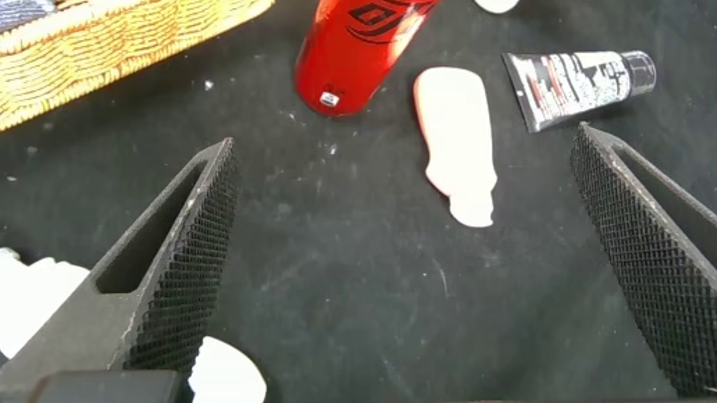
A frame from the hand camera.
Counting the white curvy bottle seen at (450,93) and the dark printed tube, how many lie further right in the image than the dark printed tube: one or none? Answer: None.
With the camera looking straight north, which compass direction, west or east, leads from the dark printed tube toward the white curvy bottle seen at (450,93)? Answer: West.
